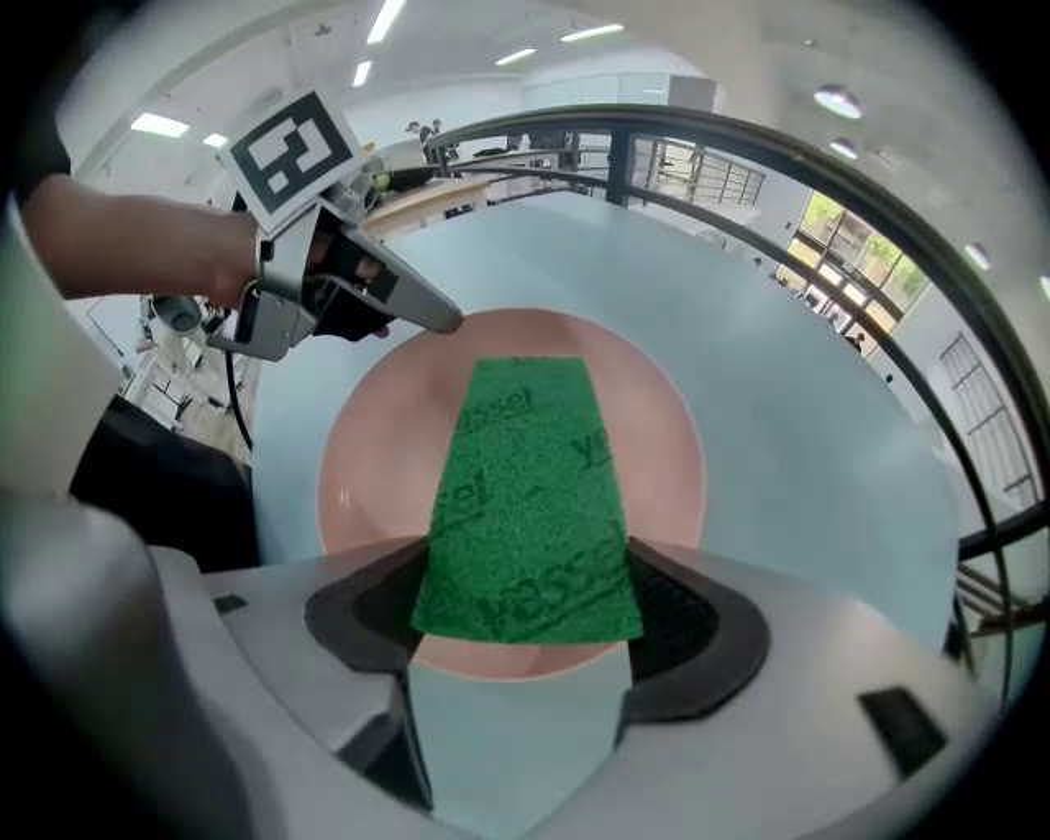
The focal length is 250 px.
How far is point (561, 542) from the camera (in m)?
0.094
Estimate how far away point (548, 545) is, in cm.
9.3
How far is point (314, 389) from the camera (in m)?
0.240
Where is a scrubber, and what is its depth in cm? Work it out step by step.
Position in the image: (529, 504)
Endpoints: (435, 502), (619, 502)
Span in pixels = 619 - 435 = 184 px
Actual span ~ 8.0 cm
Depth = focal length * actual span / span in pixels = 250 * 8.0 / 184 = 10.9 cm
